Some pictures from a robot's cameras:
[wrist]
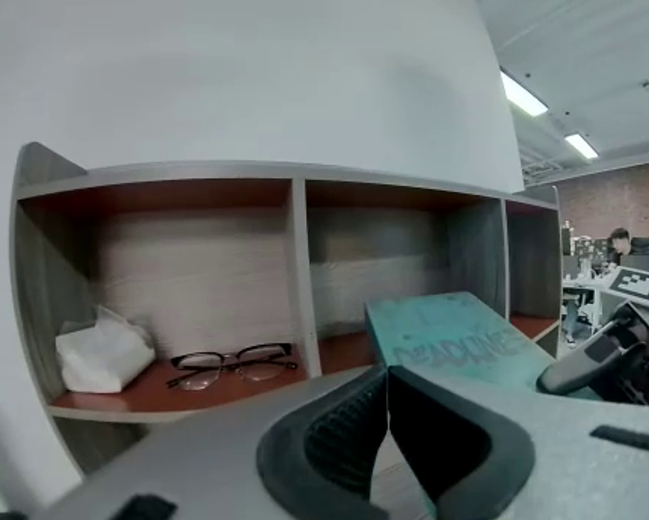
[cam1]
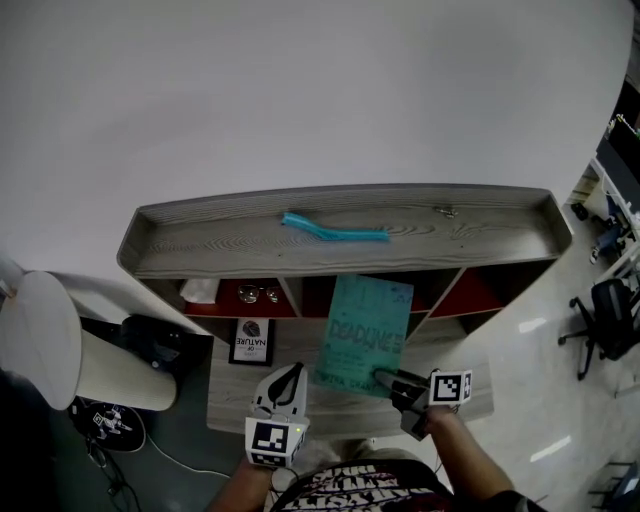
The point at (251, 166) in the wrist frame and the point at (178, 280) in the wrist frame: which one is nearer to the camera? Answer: point at (251, 166) in the wrist frame
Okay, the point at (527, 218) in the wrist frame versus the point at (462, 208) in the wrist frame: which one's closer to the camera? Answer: point at (462, 208) in the wrist frame
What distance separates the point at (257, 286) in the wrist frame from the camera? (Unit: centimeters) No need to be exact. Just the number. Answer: 32
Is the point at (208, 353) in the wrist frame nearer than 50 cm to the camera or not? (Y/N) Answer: Y
